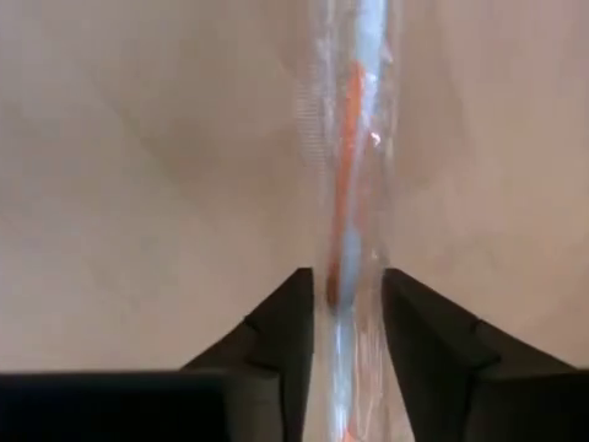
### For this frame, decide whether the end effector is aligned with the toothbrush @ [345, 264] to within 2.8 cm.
yes

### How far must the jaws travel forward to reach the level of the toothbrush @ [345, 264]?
about 3.4 cm

